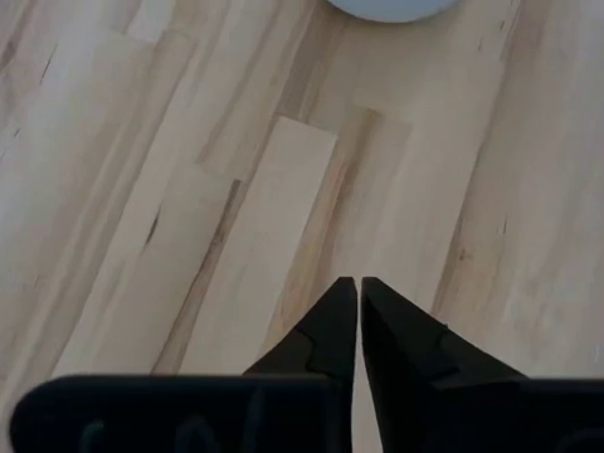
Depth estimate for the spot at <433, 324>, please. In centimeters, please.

About 7.4cm.

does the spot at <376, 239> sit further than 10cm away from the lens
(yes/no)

Yes.

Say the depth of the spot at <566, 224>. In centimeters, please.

25.8cm, roughly.

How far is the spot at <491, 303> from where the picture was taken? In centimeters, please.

The spot at <491, 303> sits about 25.1cm away.

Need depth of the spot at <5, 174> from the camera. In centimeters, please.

It's about 27.0cm away.

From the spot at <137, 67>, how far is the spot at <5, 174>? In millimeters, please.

It's about 108mm.

